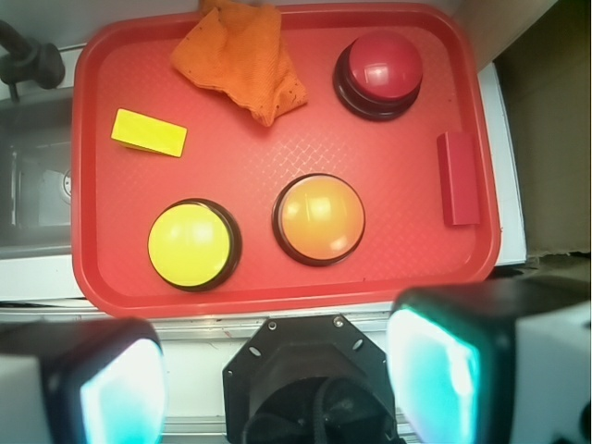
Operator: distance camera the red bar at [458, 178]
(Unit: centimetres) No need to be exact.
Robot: 29 centimetres or so.
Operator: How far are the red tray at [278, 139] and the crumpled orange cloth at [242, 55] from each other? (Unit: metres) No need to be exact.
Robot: approx 0.08 metres
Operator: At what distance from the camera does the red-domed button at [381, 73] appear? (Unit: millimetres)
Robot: Roughly 275 millimetres from the viewpoint.
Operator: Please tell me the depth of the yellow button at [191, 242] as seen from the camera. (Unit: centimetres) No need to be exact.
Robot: Somewhere near 26 centimetres.
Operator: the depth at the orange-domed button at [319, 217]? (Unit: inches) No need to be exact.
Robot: About 10 inches.
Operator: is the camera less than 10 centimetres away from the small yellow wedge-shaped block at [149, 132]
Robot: no
